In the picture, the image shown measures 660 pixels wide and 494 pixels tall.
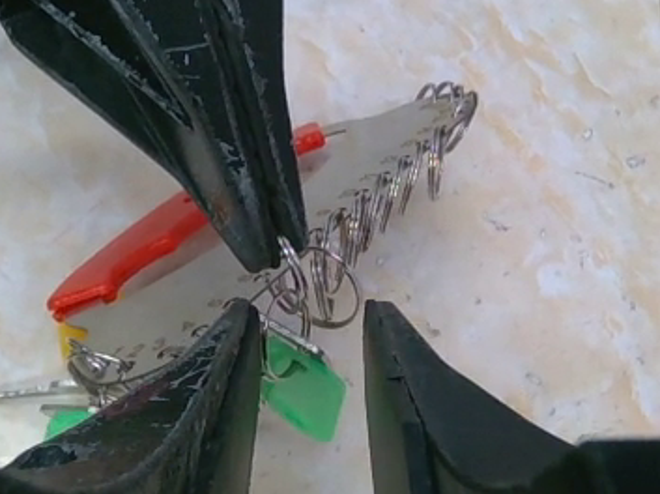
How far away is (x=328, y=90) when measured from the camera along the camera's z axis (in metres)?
0.289

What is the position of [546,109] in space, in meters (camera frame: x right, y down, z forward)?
(0.095, -0.060, 0.318)

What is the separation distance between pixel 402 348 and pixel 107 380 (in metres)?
0.084

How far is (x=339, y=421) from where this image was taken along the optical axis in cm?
24.6

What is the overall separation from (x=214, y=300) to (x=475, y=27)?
0.208m

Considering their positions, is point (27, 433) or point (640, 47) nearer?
point (27, 433)

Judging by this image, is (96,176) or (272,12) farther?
(96,176)

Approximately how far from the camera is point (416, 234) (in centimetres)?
27.8

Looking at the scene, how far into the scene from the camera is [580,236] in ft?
0.985

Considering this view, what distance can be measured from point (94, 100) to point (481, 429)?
11.6 centimetres

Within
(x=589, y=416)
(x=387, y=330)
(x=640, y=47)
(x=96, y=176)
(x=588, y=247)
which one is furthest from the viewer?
(x=640, y=47)

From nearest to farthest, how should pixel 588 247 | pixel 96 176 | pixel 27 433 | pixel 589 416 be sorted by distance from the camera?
pixel 27 433, pixel 96 176, pixel 589 416, pixel 588 247

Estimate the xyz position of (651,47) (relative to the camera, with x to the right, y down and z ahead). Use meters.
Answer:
(0.156, -0.097, 0.350)

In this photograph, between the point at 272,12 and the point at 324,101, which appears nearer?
the point at 272,12

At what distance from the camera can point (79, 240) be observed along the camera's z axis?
0.241m

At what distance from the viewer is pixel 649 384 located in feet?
0.937

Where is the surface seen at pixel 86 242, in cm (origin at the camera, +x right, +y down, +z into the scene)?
(-8.0, -0.2, 24.2)

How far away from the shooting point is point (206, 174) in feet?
0.476

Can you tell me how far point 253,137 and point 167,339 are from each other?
2.12 inches

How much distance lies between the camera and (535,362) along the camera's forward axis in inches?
10.83

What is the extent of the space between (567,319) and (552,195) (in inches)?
2.06

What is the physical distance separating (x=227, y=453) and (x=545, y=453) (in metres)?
0.041

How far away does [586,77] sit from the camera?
1.084 ft
